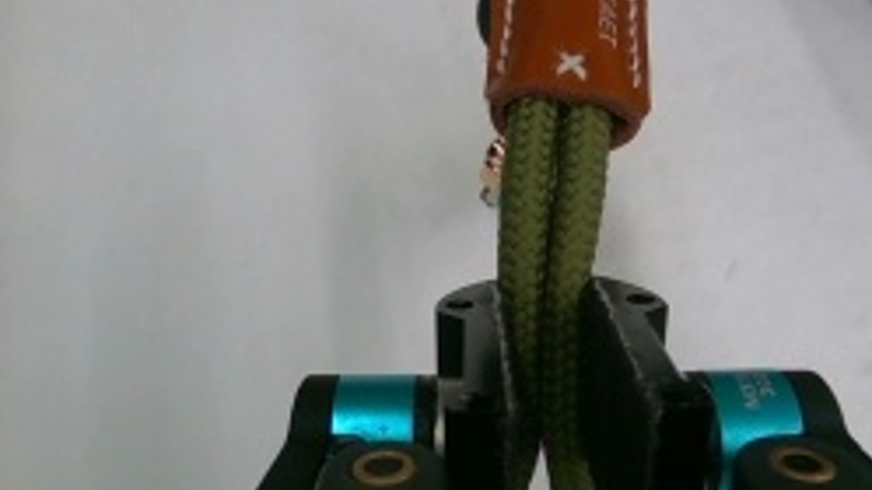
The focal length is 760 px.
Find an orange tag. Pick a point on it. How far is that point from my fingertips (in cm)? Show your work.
Where the fingertips would meet: at (525, 362), depth ≈ 11.2 cm
Orange tag: at (565, 43), depth ≈ 9.2 cm
Forward = object depth - fingertip depth = 9.2 - 11.2 = -2.0 cm
Right of the fingertips ≈ 0.3 cm
Down from the fingertips ≈ -4.0 cm
Distance = √(forward² + right² + down²) = √((-2.0)² + 0.3² + (-4.0)²) = 4.5 cm
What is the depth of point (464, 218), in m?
0.21
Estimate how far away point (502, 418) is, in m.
0.07
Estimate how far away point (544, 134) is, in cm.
9.3
